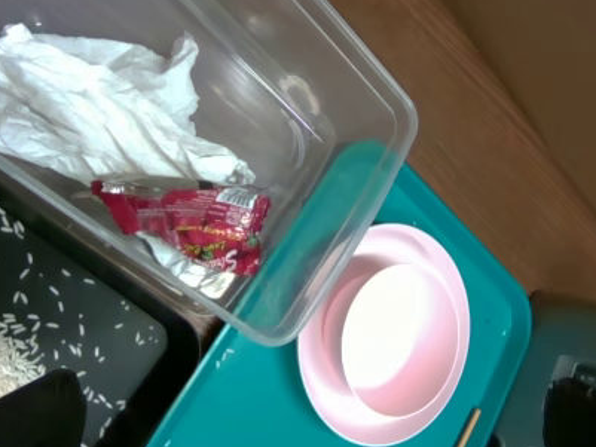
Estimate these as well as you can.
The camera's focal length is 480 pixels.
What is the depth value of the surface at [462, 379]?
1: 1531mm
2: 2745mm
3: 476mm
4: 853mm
3: 476mm
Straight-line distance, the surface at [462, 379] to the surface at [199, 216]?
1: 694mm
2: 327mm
2: 327mm
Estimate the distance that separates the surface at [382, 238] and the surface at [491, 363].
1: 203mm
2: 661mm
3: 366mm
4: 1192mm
1: 203mm
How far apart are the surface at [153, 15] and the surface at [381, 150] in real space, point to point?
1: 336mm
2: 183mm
2: 183mm
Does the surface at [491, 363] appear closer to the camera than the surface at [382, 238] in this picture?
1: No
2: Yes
1: No
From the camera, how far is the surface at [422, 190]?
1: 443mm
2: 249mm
1: 443mm
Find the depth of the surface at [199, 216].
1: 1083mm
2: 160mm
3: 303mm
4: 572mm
3: 303mm
